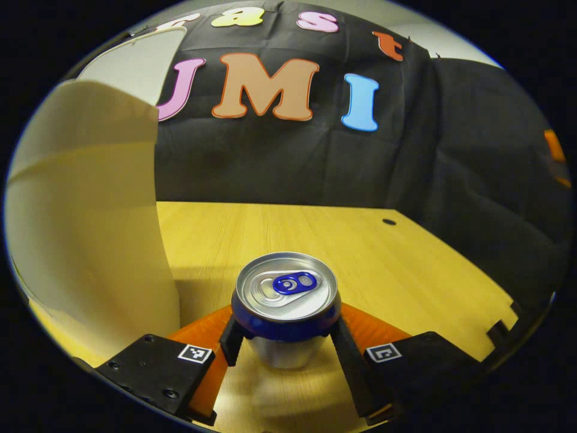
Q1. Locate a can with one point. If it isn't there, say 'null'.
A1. column 286, row 295

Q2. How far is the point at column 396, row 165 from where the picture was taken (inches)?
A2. 23.7

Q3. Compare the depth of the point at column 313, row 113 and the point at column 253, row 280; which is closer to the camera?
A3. point at column 253, row 280

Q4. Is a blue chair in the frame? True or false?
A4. false

